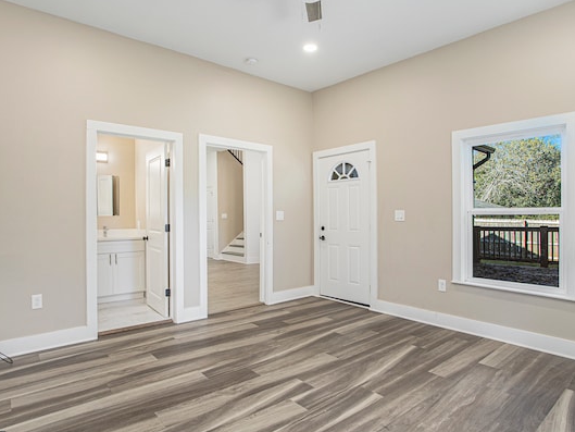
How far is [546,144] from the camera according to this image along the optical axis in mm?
3410

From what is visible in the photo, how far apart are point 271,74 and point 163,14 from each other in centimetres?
171

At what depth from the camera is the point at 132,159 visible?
585cm

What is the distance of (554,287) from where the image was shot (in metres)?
3.34

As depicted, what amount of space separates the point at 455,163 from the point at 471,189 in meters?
0.33

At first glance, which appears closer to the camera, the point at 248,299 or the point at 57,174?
the point at 57,174

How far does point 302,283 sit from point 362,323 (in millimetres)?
1456

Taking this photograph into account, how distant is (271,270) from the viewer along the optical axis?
4.98 m

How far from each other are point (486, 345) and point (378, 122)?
281 centimetres

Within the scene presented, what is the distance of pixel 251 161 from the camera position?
906cm

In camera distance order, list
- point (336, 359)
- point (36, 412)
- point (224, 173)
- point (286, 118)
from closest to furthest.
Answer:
1. point (36, 412)
2. point (336, 359)
3. point (286, 118)
4. point (224, 173)

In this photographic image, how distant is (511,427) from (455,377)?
25.4 inches

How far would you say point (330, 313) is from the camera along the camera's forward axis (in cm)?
447

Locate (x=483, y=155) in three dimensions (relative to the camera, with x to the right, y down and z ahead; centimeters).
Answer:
(209, -65, 384)

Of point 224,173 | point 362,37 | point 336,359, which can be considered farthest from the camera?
point 224,173

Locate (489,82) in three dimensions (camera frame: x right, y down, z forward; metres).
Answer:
(2.05, -1.35, 3.65)

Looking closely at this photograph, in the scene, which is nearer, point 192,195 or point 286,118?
point 192,195

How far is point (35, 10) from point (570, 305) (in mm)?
5447

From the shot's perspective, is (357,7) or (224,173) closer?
(357,7)

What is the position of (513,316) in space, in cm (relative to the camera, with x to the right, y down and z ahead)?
(219, 97, 347)

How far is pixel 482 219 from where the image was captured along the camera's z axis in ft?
12.6

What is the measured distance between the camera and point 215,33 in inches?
146

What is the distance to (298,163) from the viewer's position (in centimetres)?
535
